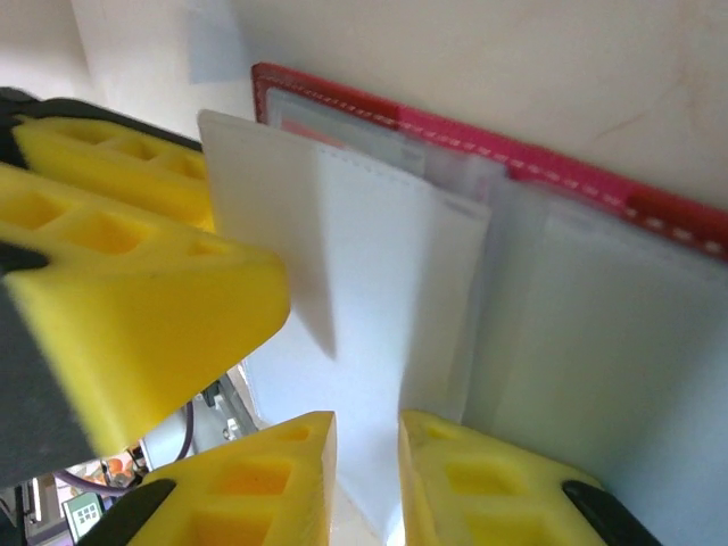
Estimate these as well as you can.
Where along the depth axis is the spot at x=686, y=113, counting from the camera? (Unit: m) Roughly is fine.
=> 0.05 meters.
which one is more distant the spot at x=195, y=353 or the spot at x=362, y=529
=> The spot at x=362, y=529.
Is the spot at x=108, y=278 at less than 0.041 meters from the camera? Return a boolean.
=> False
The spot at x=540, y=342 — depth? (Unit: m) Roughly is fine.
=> 0.07 meters.
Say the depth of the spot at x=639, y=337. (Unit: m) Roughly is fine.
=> 0.06 meters.
